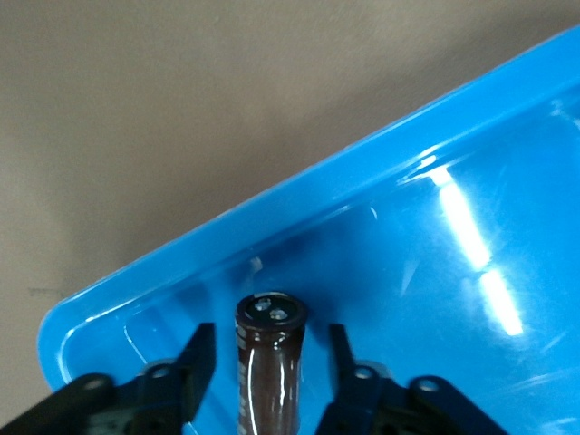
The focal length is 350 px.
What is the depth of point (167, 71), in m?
0.138
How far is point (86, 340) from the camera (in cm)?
15.0
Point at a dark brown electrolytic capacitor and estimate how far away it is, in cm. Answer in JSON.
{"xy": [269, 362], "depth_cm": 12.5}
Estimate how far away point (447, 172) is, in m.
0.128
